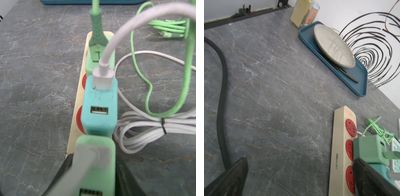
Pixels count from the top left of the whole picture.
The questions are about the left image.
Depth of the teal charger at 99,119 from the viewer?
approx. 7.5 centimetres
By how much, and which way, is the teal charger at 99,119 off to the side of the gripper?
right by 0.3 centimetres
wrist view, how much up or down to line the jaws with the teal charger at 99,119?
up by 4.0 centimetres
